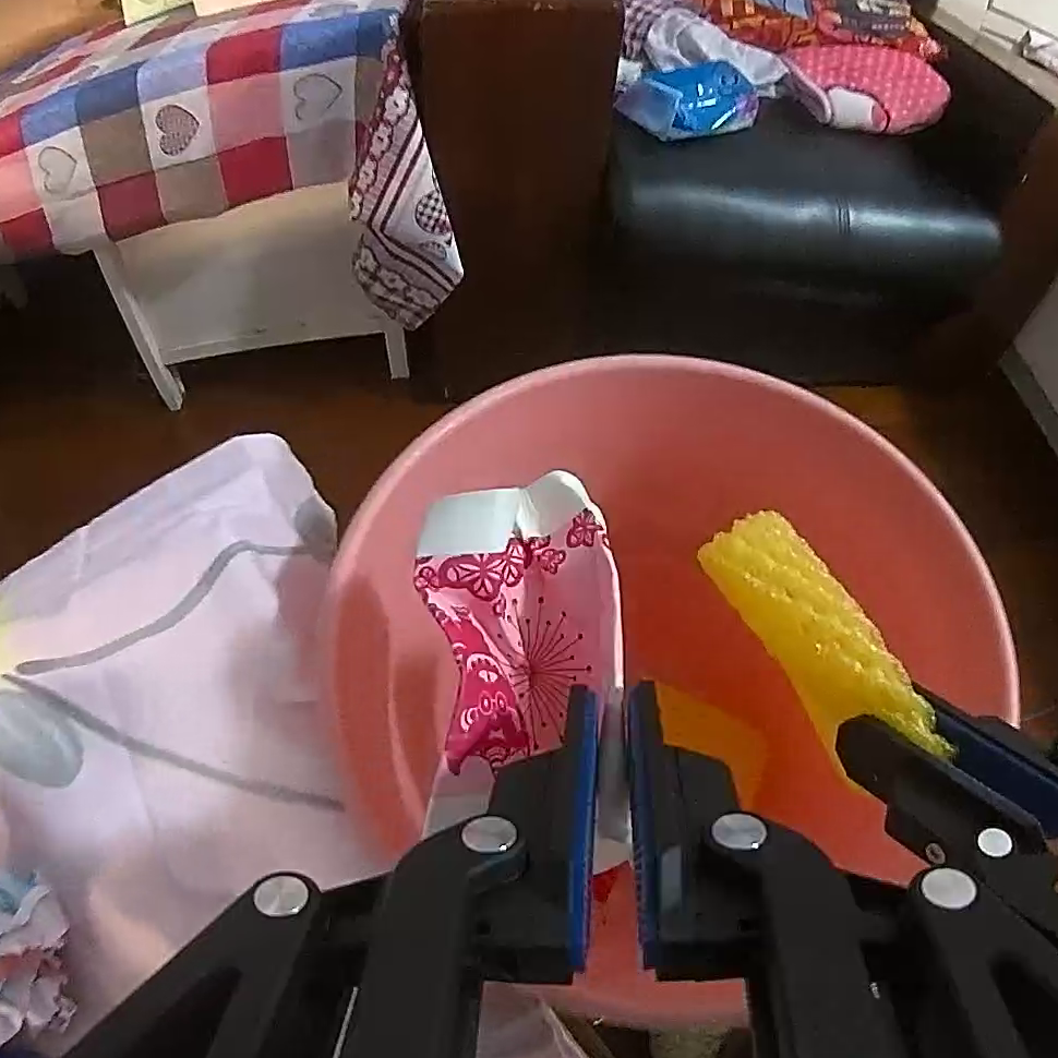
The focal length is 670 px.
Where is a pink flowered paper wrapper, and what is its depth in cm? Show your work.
Location: (515, 625)
Endpoints: (451, 654), (622, 645)
Span in the image = √((622 − 451)² + (654 − 645)²) = 171 px
Actual span ≈ 3.4 cm
Depth = focal length × actual span ÷ span in the image = 670 × 3.4 ÷ 171 = 13.3 cm
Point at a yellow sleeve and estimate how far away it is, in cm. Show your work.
Location: (810, 625)
Endpoints: (786, 677), (871, 619)
Span in the image = √((871 − 786)² + (677 − 619)²) = 103 px
Actual span ≈ 2.4 cm
Depth = focal length × actual span ÷ span in the image = 670 × 2.4 ÷ 103 = 15.6 cm
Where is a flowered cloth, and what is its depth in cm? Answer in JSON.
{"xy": [106, 670], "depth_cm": 18.4}
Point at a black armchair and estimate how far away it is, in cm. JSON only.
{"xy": [794, 209], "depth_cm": 66.6}
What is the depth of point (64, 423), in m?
0.80
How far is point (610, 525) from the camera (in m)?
0.32
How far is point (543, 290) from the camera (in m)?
0.73
